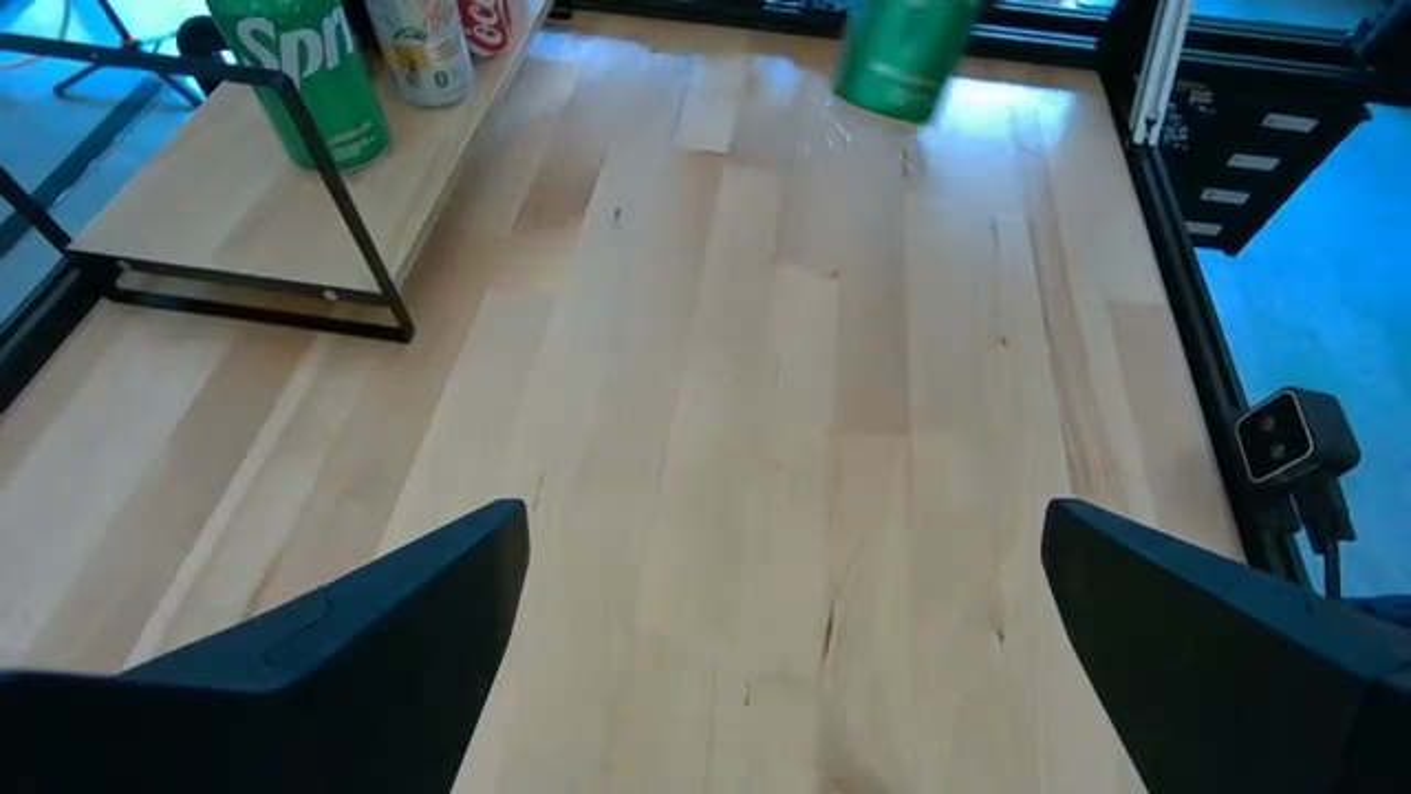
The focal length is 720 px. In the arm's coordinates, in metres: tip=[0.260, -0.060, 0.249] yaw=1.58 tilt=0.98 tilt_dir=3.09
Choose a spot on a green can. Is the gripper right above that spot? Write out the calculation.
Green can: at (292, 36)
Going straight down, the gripper lands at: (693, 786)
Gap right in the image: about -0.237 m
Gap up in the image: about 0.352 m
Image right, in the arm's axes = (cos(yaw), sin(yaw)) = (cos(1.58), sin(1.58)) = (-0.009, 1.000)
Image up, in the arm's axes = (-sin(yaw), cos(yaw)) = (-1.000, -0.009)
Move = gap right * image right + gap up * image up = -0.237 * (-0.009, 1.000) + 0.352 * (-1.000, -0.009) = (-0.350, -0.240) m
Goal = tip + move = (0.260, -0.060) + (-0.350, -0.240) = (-0.090, -0.300) m
Length of the move = sqrt((-0.350)^2 + (-0.240)^2) = 0.424 m
Lined up (within 0.02 m)? 0.424 >= 0.02, so no
